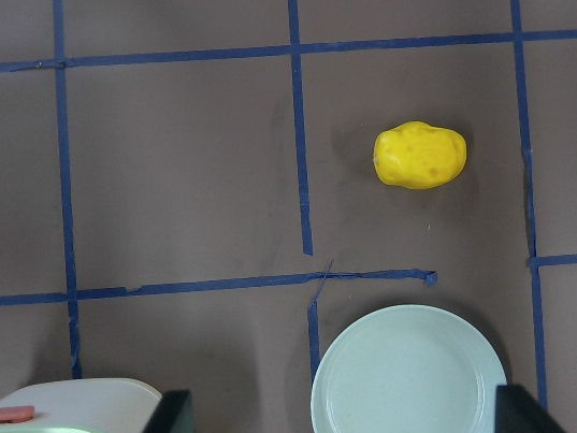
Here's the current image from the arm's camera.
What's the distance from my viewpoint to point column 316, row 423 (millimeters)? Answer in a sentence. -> It's about 493 mm away.
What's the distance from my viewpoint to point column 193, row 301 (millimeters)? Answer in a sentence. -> It's about 519 mm away.
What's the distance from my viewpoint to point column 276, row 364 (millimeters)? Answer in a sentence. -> It's about 519 mm away.
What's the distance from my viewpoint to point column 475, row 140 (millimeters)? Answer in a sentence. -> It's about 525 mm away.
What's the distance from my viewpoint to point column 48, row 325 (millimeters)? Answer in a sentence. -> It's about 517 mm away.
